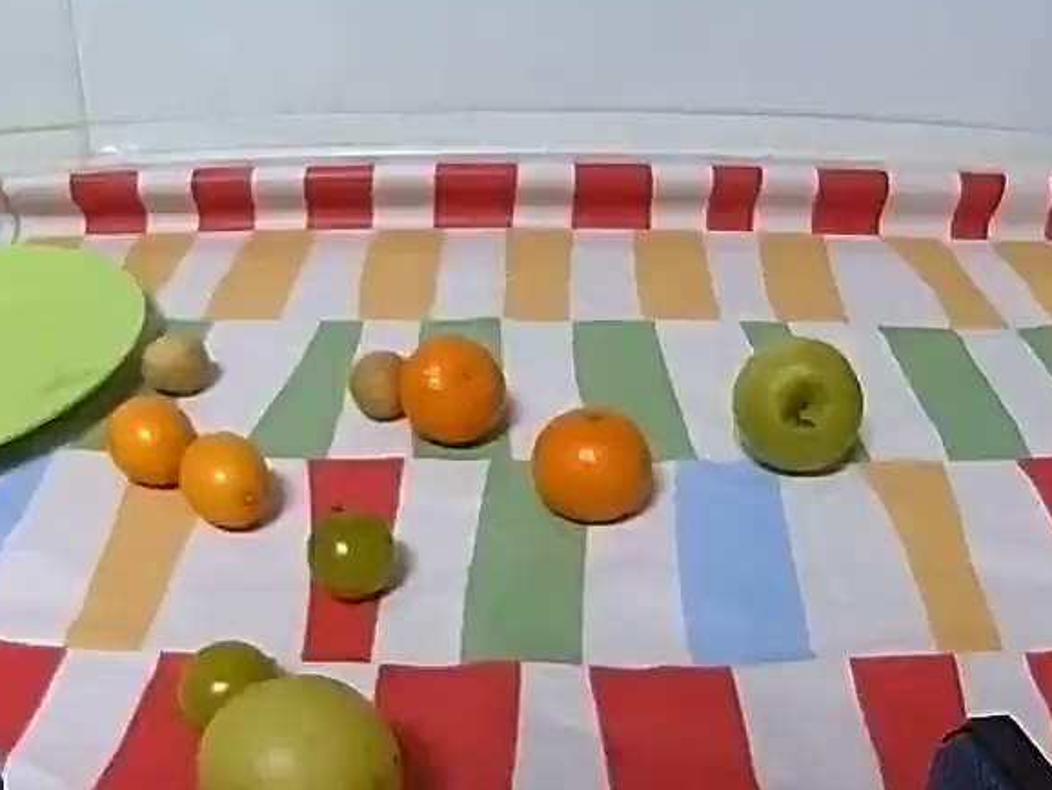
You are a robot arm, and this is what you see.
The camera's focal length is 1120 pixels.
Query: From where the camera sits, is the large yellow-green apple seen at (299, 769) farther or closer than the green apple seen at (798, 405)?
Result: Closer
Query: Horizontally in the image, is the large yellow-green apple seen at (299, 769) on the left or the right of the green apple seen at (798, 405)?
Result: Left
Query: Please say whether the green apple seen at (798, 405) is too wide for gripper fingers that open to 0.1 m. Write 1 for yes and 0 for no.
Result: 0
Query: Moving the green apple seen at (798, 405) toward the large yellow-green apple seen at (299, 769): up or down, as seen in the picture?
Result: Down
